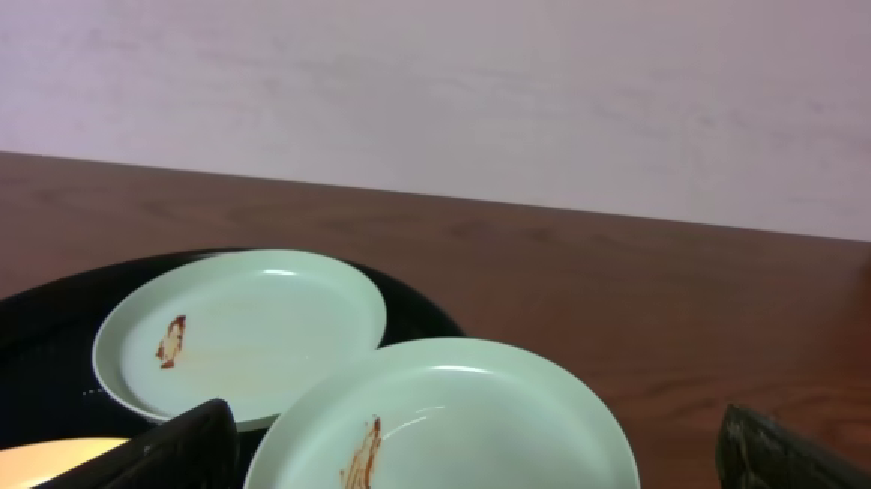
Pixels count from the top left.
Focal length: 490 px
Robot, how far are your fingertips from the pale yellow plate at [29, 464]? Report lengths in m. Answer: Approx. 0.258 metres.
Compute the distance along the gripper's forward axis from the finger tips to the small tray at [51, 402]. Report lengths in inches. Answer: Approx. 5.7 inches.
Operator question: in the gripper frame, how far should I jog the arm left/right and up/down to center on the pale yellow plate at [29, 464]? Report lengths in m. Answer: Left 0.211 metres, then down 0.110 metres.
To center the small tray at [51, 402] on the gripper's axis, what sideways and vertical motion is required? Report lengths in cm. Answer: Left 23.8 centimetres, then down 11.2 centimetres.
